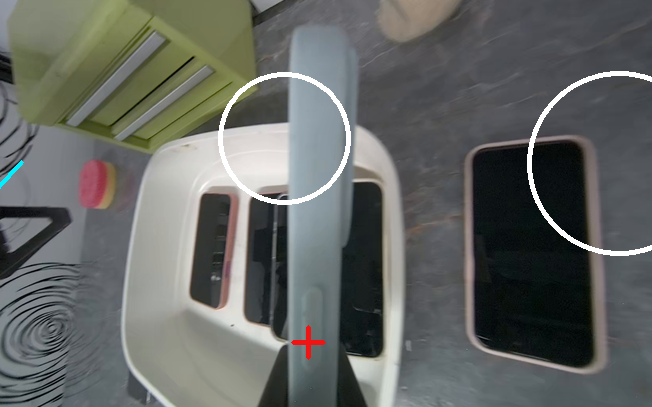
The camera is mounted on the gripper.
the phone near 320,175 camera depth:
5 centimetres
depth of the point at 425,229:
25 centimetres
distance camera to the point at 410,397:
24 centimetres
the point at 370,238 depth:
24 centimetres
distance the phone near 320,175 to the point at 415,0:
24 centimetres
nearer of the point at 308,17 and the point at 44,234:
The point at 44,234
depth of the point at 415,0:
22 centimetres
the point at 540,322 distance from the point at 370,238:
13 centimetres
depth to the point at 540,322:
20 centimetres
